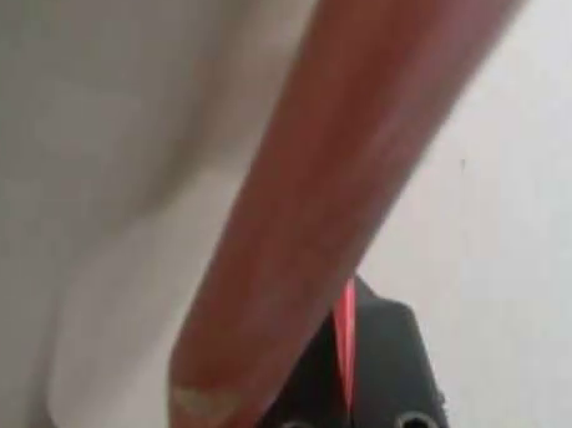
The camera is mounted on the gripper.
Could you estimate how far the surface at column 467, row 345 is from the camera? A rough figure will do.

around 67 centimetres

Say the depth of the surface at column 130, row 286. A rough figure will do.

around 70 centimetres

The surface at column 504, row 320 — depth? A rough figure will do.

around 66 centimetres

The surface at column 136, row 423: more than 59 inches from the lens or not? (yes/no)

no

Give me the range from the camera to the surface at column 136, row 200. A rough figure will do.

around 61 centimetres

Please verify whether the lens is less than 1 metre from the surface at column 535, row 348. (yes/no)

yes

